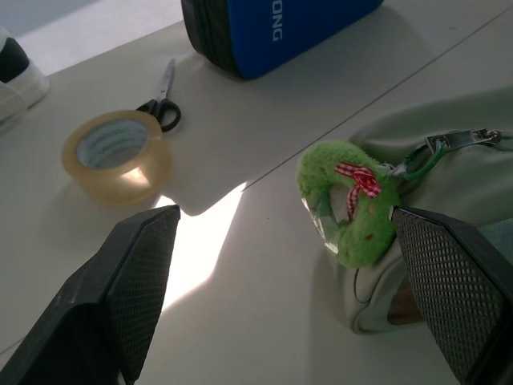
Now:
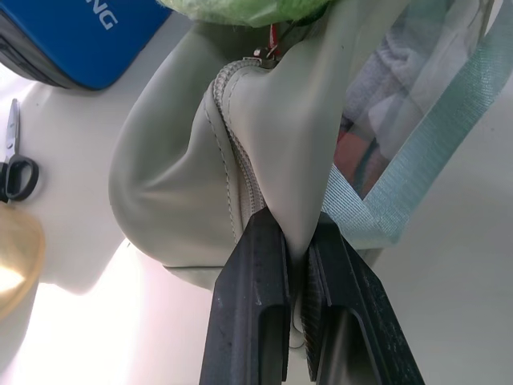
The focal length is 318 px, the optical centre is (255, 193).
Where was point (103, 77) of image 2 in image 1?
[252, 71]
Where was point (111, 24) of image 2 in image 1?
[277, 38]
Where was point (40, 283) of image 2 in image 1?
[161, 195]
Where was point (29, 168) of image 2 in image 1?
[174, 111]
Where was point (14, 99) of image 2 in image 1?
[173, 59]
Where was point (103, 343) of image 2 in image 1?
[199, 252]
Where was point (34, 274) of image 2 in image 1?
[158, 187]
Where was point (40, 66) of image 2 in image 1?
[218, 46]
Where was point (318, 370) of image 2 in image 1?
on the gripper
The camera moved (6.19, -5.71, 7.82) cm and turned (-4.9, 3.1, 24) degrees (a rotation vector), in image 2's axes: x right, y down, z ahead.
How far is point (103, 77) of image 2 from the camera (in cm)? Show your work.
Match in image 1: (252, 71)
Lens distortion: small
With the camera's turn undone = (252, 71) rotated by (4.9, -3.1, -24) degrees = (178, 55)
Parallax in x = 178 - 103 = 75 px
Pixels from centre = 178 - 255 = -77 px
Depth = (focal length * move right - pixels from centre * move ahead) / parallax = (318 * 6.19 - (-77) * 7.82) / 75 = (1968.42 - (-602.14)) / 75 = 2570.56 / 75 = 34.3 cm
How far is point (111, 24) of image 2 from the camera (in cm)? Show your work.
Match in image 1: (277, 38)
Lens distortion: small
With the camera's turn undone = (277, 38) rotated by (4.9, -3.1, -24) degrees = (187, 11)
Parallax in x = 187 - 111 = 76 px
Pixels from centre = 187 - 255 = -68 px
Depth = (focal length * move right - pixels from centre * move ahead) / parallax = (318 * 6.19 - (-68) * 7.82) / 76 = (1968.42 - (-531.76)) / 76 = 2500.18 / 76 = 32.9 cm
